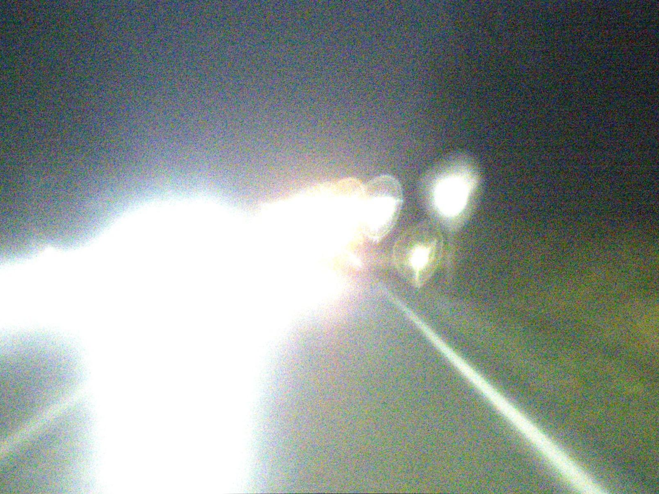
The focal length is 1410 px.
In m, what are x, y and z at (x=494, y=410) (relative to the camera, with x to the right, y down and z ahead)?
(1.39, 1.36, 11.84)

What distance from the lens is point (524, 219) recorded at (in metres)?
35.9

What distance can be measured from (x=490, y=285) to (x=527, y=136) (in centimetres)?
386

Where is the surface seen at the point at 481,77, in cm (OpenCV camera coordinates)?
(385, -428, 3575)

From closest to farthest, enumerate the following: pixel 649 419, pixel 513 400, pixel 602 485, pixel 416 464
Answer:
pixel 602 485 → pixel 416 464 → pixel 649 419 → pixel 513 400

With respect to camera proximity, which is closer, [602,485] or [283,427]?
[602,485]

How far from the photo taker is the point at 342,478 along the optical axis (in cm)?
833

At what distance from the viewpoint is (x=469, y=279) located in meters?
36.0

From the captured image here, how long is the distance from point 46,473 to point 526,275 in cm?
2804

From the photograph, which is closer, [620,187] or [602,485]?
[602,485]

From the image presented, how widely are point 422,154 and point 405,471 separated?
90.8ft

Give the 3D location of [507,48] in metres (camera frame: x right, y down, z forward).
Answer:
(4.49, -4.97, 35.59)

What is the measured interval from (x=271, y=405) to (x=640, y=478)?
4030 mm

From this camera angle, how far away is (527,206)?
118ft

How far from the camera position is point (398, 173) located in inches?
1423

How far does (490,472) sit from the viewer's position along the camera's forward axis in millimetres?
8711

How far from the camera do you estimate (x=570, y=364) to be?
1595cm

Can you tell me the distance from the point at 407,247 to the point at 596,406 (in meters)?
24.1

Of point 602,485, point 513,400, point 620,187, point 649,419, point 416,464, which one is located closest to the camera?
point 602,485

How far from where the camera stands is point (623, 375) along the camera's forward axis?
15337 mm

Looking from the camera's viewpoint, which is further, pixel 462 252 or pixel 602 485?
pixel 462 252

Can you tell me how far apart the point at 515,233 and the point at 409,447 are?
26661 millimetres

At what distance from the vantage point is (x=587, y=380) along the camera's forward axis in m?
14.3
